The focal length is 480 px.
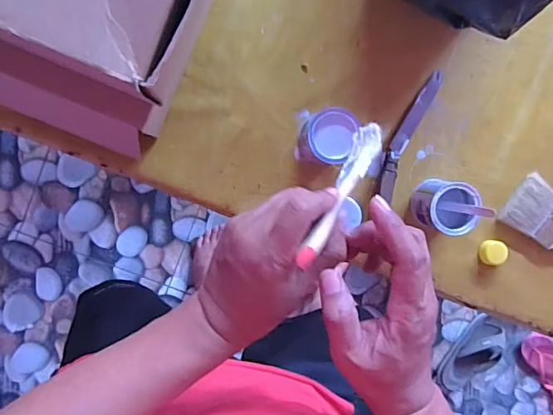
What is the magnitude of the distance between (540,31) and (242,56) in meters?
0.35

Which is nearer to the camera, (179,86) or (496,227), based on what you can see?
(179,86)

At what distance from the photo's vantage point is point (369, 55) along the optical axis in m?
0.54

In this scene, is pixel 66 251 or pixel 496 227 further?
pixel 66 251

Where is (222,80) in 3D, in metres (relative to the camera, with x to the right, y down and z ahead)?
(-0.060, -0.139, 0.527)

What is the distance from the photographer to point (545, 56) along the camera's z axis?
0.56 metres

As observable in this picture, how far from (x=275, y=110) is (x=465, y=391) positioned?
116.9 cm

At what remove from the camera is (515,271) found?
1.928ft

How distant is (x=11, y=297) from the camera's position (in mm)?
1238

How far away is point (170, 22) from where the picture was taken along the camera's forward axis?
321mm

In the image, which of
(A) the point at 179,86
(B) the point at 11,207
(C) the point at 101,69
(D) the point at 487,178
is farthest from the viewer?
(B) the point at 11,207

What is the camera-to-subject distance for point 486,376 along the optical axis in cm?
136.4

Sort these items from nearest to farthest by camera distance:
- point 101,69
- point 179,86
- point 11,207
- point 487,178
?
point 101,69 → point 179,86 → point 487,178 → point 11,207

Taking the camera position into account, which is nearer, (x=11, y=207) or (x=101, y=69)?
(x=101, y=69)

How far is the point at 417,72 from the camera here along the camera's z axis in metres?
0.54

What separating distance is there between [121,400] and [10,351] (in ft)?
3.67

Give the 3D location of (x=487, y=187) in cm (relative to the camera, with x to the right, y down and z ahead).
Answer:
(25.2, -2.4, 57.3)

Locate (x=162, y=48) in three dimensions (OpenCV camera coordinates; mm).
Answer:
(-77, -107, 324)

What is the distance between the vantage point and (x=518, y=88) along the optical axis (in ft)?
1.85

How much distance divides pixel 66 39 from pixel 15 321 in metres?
1.16

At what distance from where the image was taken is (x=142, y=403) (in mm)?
337

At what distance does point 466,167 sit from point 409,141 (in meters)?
0.08

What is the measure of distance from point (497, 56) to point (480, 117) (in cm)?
7.1
